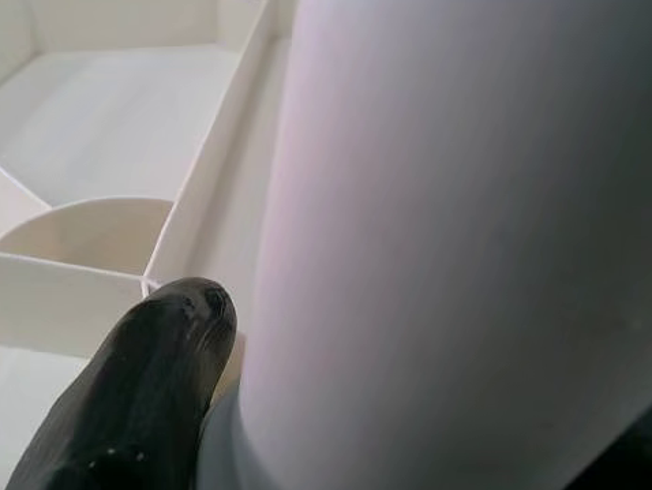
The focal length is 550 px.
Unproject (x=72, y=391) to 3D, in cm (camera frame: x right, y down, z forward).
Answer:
(-3.0, 1.7, 6.3)

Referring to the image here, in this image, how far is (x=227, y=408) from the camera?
65 mm

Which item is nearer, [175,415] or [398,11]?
[398,11]

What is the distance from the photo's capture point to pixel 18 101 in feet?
0.727

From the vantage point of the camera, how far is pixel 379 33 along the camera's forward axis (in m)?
0.042

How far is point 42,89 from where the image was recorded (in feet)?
0.761

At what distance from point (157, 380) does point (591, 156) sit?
1.95 inches

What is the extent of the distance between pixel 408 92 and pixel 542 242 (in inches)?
0.62

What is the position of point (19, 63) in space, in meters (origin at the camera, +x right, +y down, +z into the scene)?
(-0.140, -0.083, 0.242)

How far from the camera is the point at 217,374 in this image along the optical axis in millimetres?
78

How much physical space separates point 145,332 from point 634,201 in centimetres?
5.4

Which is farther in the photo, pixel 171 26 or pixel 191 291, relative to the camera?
pixel 171 26

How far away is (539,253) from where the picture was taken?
45 mm

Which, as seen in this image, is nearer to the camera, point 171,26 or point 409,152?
point 409,152

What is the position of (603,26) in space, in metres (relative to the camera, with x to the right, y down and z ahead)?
(0.019, -0.015, 0.038)

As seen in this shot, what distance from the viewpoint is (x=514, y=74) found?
40mm

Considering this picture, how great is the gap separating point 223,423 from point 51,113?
0.198 m

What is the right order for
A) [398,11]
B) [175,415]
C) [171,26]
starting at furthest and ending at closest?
[171,26], [175,415], [398,11]

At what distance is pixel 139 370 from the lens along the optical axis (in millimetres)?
63

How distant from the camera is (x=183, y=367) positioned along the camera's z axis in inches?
2.64

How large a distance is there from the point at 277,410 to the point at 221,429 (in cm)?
1.2

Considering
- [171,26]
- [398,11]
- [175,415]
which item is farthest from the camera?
[171,26]

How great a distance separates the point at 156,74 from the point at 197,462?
22.6 centimetres
